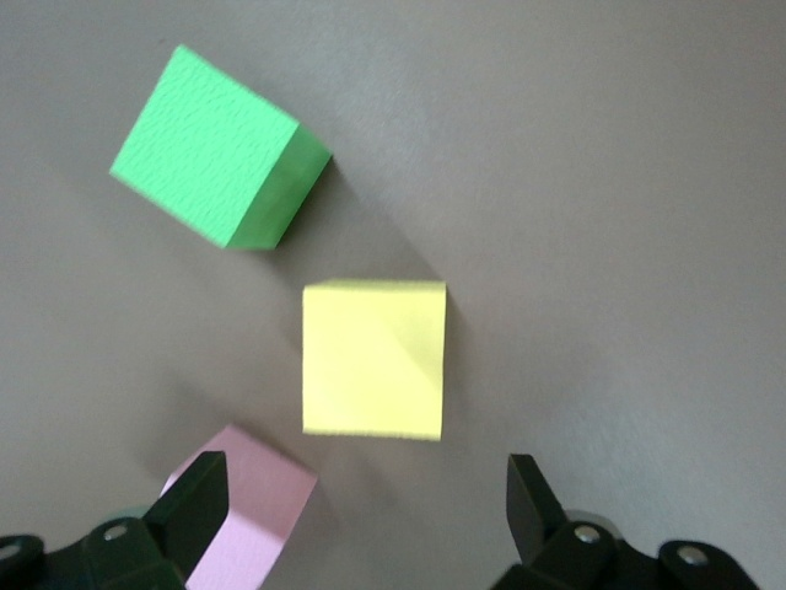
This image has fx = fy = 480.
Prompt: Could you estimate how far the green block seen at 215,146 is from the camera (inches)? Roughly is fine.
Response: The depth is 8 inches.

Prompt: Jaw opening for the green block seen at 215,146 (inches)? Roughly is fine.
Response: Around 3 inches, I'd say.

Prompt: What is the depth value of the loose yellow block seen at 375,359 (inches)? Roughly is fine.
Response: 8 inches from the camera.

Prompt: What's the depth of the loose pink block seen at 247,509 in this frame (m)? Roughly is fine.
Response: The loose pink block seen at 247,509 sits about 0.22 metres away.

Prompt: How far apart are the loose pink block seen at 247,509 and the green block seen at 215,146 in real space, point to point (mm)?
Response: Somewhere around 163 millimetres.

